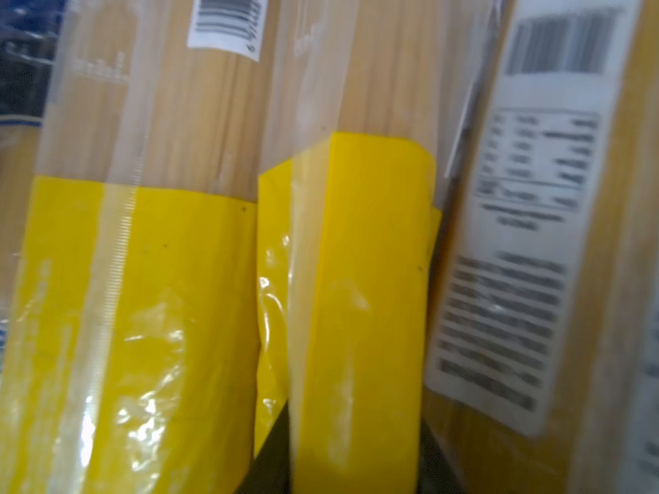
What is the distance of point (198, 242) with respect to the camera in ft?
0.30

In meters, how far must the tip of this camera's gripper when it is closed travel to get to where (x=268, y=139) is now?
0.09

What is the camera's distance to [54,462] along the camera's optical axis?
0.09 m

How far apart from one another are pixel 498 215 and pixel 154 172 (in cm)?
11.3

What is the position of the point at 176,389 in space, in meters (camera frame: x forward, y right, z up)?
(0.090, -0.047, -0.041)

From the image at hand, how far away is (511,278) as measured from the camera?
0.278 feet

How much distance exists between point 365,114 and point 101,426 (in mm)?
119

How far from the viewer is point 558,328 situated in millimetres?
78

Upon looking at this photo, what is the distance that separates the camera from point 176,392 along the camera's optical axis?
3.53 inches

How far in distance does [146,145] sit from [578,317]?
0.14m

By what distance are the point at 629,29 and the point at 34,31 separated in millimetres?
195

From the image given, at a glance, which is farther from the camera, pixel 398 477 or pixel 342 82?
pixel 342 82

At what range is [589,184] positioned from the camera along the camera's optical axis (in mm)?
74

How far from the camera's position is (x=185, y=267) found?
9.2 cm

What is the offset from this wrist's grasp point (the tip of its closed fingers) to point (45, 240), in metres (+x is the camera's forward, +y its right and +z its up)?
(0.002, -0.097, 0.052)

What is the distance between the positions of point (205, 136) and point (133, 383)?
0.08 metres

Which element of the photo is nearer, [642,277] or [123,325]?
[642,277]

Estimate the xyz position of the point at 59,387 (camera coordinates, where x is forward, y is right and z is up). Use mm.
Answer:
(92, -83, -41)

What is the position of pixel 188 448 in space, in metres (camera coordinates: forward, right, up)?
(0.088, -0.043, -0.057)

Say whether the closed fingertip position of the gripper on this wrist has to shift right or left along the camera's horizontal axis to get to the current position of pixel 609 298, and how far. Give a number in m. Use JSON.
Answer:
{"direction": "right", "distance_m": 0.073}

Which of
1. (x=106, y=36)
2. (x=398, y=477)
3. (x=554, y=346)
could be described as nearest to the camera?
(x=398, y=477)

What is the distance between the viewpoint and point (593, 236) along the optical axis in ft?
0.24

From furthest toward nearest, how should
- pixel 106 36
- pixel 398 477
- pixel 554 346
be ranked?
pixel 106 36 → pixel 554 346 → pixel 398 477

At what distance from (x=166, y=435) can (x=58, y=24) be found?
14.0 cm

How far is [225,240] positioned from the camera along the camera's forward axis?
93mm

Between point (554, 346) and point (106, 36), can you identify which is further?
point (106, 36)
